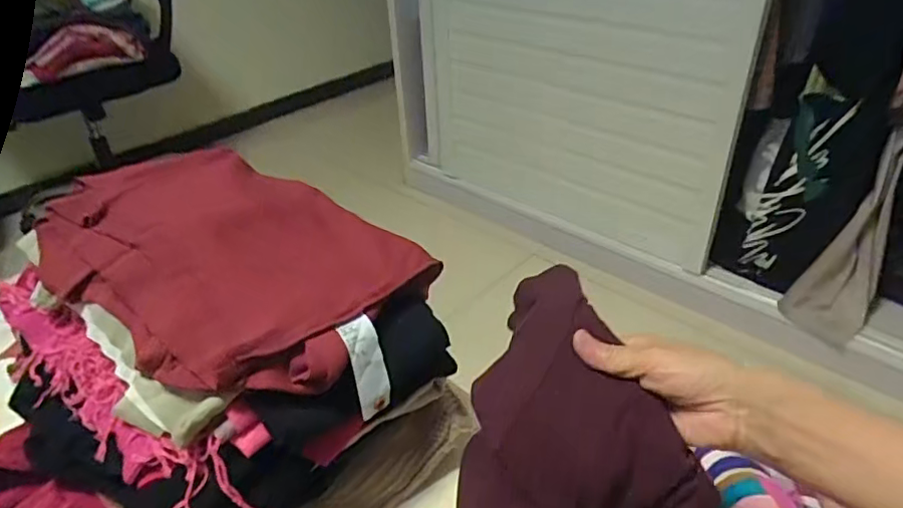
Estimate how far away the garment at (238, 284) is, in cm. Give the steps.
Edge pixels: (35, 226), (324, 382)
Actual size ≈ 29.8 cm
Size in the image = √((324 - 35)² + (382 - 226)²) = 328 px
Focal length ≈ 590 px
Depth = focal length × actual size / size in the image = 590 × 29.8 / 328 = 53.6 cm
